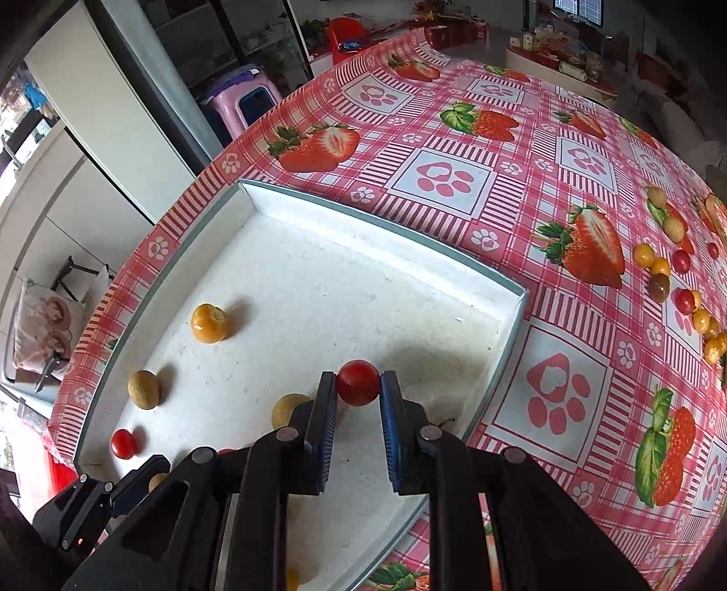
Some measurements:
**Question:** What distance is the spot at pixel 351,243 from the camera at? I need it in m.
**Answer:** Approximately 0.176 m.

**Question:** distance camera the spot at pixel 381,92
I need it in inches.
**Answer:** 10.7 in or so.

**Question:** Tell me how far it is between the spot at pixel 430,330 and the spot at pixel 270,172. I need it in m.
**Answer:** They're about 0.197 m apart.

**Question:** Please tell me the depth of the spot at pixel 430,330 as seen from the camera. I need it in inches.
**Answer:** Estimated at 5.9 in.

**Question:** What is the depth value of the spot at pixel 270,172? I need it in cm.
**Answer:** The camera is 22.5 cm from the spot at pixel 270,172.

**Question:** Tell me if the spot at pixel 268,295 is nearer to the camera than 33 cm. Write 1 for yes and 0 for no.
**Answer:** 1

